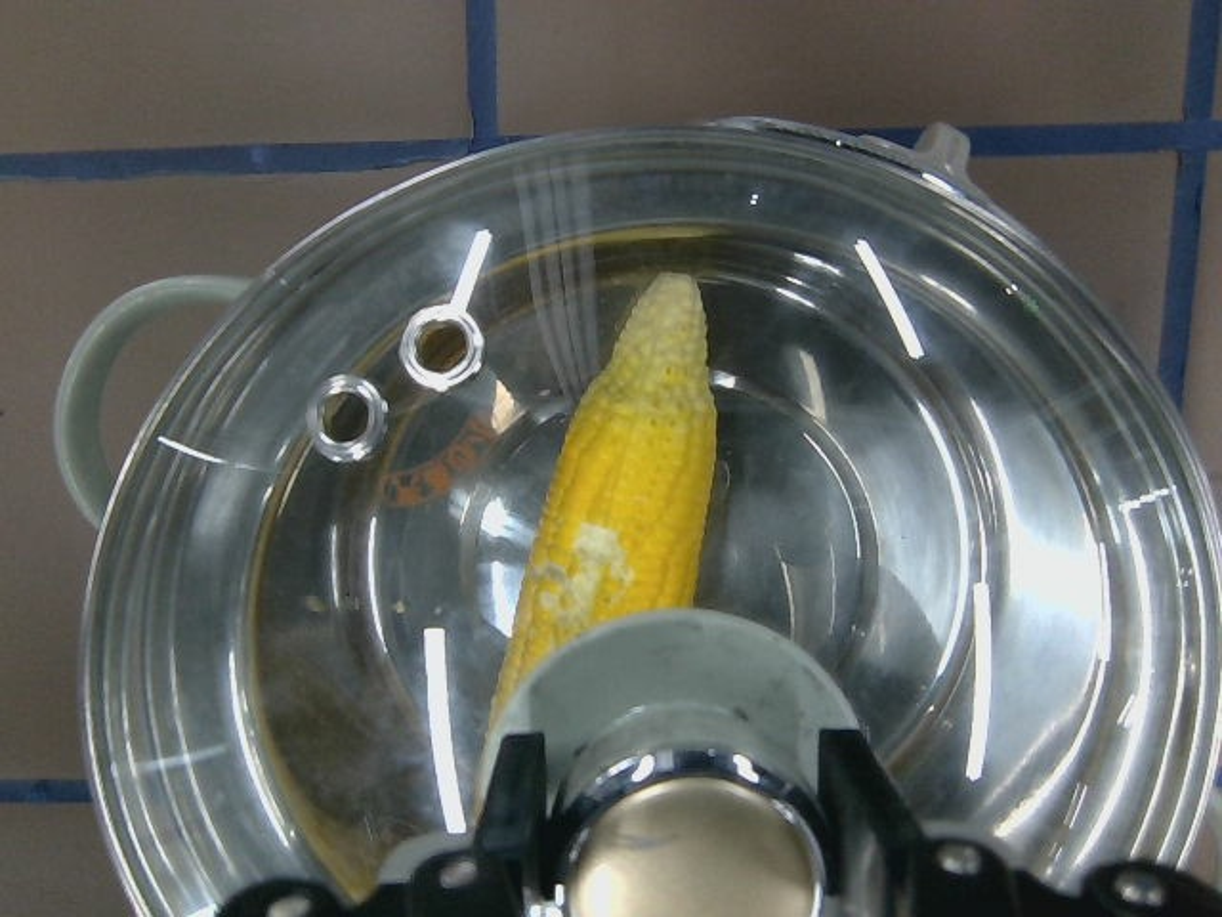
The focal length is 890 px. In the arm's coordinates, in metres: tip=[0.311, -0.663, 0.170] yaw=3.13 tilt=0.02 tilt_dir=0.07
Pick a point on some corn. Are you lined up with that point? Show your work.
Corn: pixel (621, 530)
Where the gripper would land: (680, 778)
Error right in the picture ≈ -0.011 m
Error up in the picture ≈ 0.031 m
Picture right, in the arm's axes = (cos(yaw), sin(yaw)) = (cos(3.13), sin(3.13)) = (-1.000, 0.012)
Picture up, in the arm's axes = (-sin(yaw), cos(yaw)) = (-0.012, -1.000)
Move = error right × picture right + error up × picture up = -0.011 × (-1.000, 0.012) + 0.031 × (-0.012, -1.000) = (0.011, -0.031) m
Goal = tip + move = (0.311, -0.663) + (0.011, -0.031) = (0.322, -0.694) m
Length of the move = √(0.011² + (-0.031)²) = 0.033 m
Lined up (within 0.02 m)? 0.033 ≥ 0.02, so no
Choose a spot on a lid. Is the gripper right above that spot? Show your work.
Lid: pixel (961, 497)
Where the gripper would land: (680, 778)
Error right in the picture ≈ 0.085 m
Error up in the picture ≈ 0.034 m
Picture right, in the arm's axes = (cos(yaw), sin(yaw)) = (cos(3.13), sin(3.13)) = (-1.000, 0.012)
Picture up, in the arm's axes = (-sin(yaw), cos(yaw)) = (-0.012, -1.000)
Move = error right × picture right + error up × picture up = 0.085 × (-1.000, 0.012) + 0.034 × (-0.012, -1.000) = (-0.085, -0.033) m
Goal = tip + move = (0.311, -0.663) + (-0.085, -0.033) = (0.226, -0.696) m
Length of the move = √((-0.085)² + (-0.033)²) = 0.091 m
Lined up (within 0.02 m)? 0.091 ≥ 0.02, so no
